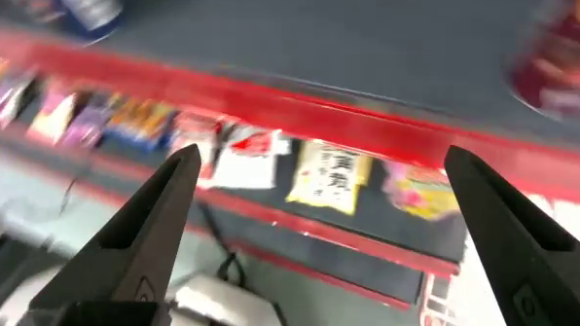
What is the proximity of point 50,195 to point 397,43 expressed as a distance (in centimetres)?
156.2

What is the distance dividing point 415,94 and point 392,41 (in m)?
0.05

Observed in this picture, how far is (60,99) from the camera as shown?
842mm

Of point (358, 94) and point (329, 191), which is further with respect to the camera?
point (329, 191)

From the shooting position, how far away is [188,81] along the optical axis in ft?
0.88

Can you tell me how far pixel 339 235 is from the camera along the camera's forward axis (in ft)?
2.02

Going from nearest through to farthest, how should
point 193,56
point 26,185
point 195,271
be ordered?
1. point 193,56
2. point 195,271
3. point 26,185

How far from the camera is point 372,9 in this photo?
26.5 centimetres

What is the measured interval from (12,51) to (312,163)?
0.47 metres

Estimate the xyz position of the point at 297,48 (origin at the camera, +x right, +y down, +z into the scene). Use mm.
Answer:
(6, -91, 256)

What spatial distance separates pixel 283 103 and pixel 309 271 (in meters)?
0.82

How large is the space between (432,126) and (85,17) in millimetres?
310

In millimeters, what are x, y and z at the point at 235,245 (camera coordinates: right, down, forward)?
(-179, 270, 1043)

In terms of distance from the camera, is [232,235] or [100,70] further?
[232,235]

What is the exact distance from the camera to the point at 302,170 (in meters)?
0.64

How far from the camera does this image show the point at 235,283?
3.425ft

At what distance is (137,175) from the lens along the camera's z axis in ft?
2.45

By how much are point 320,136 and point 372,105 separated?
48mm

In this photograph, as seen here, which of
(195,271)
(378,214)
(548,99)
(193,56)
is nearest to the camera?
(548,99)

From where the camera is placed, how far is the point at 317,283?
1.02m

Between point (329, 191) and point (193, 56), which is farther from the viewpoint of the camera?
point (329, 191)

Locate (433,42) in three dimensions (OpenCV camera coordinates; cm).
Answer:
(10.7, -9.0, 23.6)

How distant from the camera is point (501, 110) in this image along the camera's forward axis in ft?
0.67
